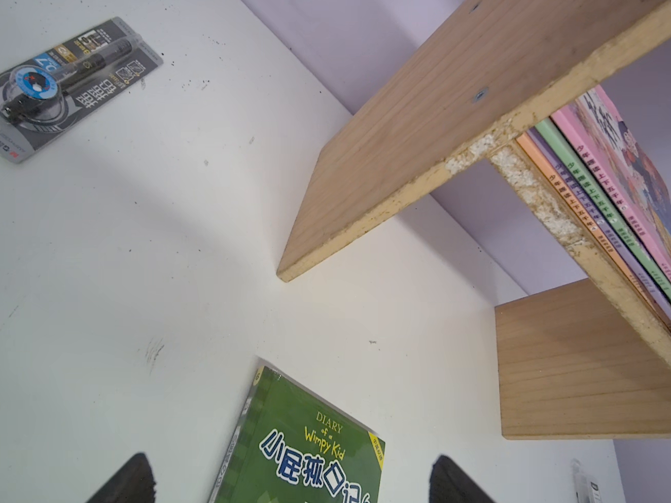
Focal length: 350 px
[request] How far left/right must the TCP travel to sit in line with the green book seen at (551, 132) (mm)?
[reply] 136 mm right
[request] Need the vertical delta between the gripper's pointing axis and the green book seen at (551, 132) in gripper coordinates. I need it in mm.
[reply] 68 mm up
[request] How far is the green book seen at (551, 132) beyond where the jaws currently end, along the gripper axis (mm)?
[reply] 129 mm
